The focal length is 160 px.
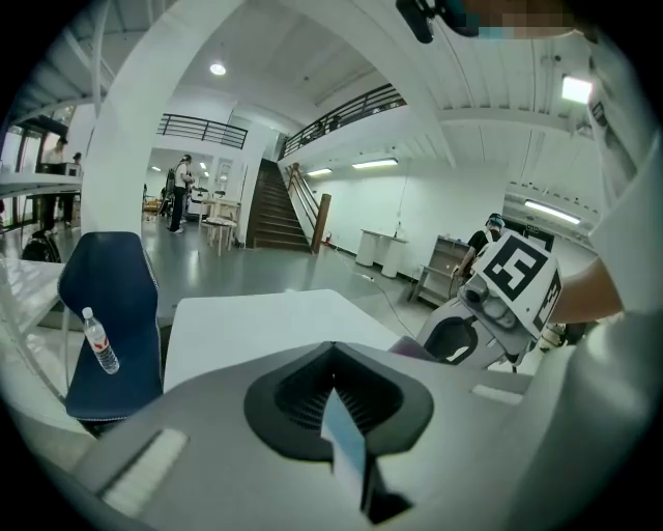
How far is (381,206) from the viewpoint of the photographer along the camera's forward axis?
3.382m

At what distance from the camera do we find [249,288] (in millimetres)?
1335

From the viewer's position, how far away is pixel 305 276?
77.18 inches

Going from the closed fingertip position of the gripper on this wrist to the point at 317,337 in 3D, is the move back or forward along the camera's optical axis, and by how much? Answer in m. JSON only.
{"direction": "forward", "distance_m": 0.298}

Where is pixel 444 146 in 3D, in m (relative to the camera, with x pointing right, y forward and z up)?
(1.766, 1.767, 1.838)

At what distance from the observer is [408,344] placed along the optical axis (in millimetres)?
149

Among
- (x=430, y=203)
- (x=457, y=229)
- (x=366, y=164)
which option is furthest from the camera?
(x=366, y=164)

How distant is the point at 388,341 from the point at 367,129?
336.9 cm

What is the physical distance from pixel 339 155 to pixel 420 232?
2.747m

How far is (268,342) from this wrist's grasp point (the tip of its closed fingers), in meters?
0.316

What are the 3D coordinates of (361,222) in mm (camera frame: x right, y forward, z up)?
(744, 3815, 1063)

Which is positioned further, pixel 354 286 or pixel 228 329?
pixel 354 286

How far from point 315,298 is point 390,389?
0.577 m

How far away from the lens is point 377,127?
2176mm

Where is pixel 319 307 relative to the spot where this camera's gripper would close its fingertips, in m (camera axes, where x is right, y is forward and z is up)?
(-0.052, 0.456, -0.105)

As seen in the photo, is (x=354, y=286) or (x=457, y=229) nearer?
(x=354, y=286)

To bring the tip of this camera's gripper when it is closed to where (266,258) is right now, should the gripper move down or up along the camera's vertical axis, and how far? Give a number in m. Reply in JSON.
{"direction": "up", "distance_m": 0.142}

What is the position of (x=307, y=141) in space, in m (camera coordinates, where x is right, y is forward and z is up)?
(-0.782, 4.261, 3.982)

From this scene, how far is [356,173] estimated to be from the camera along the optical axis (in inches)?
153.48

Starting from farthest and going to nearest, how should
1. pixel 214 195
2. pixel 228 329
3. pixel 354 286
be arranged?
1. pixel 214 195
2. pixel 354 286
3. pixel 228 329

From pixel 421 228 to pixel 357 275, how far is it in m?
1.583

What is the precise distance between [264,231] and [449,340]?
3165 millimetres

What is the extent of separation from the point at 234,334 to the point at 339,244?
13.572 ft

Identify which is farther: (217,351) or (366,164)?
(366,164)

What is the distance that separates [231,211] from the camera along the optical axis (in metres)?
2.416

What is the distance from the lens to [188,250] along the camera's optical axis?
5.668 ft

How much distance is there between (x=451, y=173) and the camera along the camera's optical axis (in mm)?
2270
